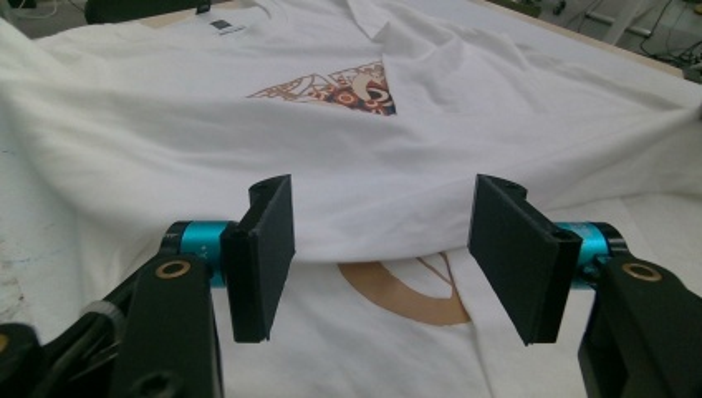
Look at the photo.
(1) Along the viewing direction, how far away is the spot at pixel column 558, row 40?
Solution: approximately 45.3 cm
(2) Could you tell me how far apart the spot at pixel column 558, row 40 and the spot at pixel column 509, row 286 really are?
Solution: approximately 48.2 cm
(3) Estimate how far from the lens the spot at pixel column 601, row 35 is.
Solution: approximately 259.0 cm
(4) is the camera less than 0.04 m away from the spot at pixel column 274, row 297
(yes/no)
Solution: no
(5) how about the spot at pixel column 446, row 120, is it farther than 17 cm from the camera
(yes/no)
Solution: yes
